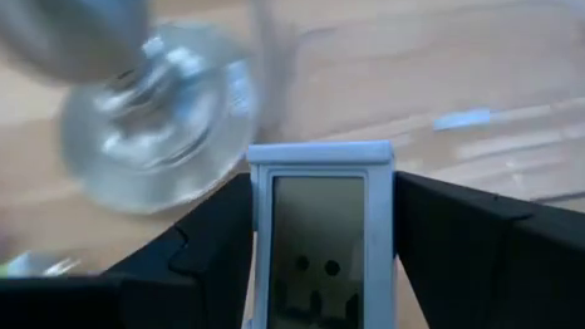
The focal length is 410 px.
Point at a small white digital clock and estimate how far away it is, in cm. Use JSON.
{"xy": [320, 181], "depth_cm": 9.3}
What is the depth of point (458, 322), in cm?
7.3
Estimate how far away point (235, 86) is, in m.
0.248
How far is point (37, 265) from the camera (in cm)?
23.7
